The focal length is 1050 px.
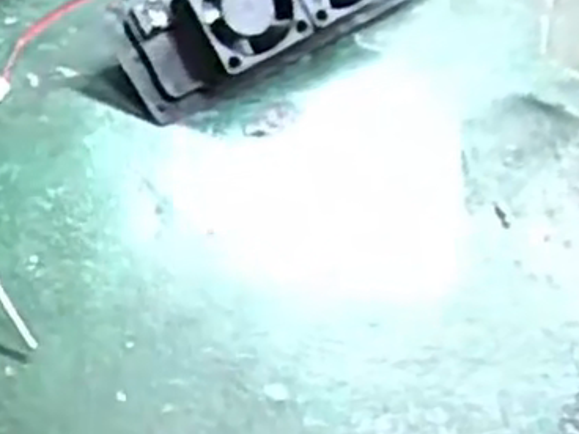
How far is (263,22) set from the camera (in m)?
0.417

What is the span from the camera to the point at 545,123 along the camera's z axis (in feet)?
1.457

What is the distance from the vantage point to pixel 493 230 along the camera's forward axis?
1.357 ft

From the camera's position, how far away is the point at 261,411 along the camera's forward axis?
36.1 centimetres

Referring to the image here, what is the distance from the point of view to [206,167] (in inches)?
16.30

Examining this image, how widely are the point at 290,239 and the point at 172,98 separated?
2.95 inches

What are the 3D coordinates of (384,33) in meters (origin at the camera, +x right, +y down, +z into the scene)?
(0.038, -0.077, 0.461)

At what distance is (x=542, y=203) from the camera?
0.422m

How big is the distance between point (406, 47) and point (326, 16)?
50 millimetres

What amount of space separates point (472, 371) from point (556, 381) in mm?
28

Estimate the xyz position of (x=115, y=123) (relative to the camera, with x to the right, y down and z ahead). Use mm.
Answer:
(-70, -38, 416)

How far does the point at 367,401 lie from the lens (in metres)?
0.369

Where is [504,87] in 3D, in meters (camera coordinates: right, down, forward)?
(0.085, -0.053, 0.455)

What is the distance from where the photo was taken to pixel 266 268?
39.4 cm

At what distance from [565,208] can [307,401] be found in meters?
0.130

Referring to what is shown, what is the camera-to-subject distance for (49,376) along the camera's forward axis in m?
0.354

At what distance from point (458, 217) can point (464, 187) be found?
14 mm

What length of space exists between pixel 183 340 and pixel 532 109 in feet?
0.581
